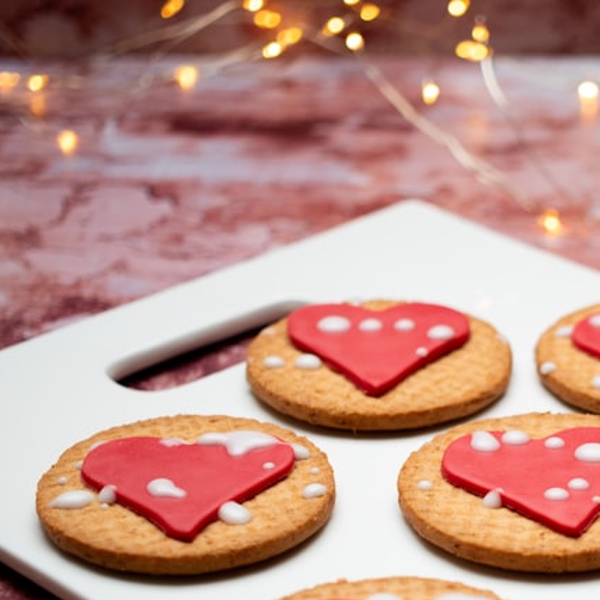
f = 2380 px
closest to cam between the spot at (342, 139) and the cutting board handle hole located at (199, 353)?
cutting board handle hole located at (199, 353)
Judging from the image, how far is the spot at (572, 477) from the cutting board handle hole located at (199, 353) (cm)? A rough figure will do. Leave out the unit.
15
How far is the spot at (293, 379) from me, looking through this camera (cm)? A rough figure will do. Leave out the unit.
61
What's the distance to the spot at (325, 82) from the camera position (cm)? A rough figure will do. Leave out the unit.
88
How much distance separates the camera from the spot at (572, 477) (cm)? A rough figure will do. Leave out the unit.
56
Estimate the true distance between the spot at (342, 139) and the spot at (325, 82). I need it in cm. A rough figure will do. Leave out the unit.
6
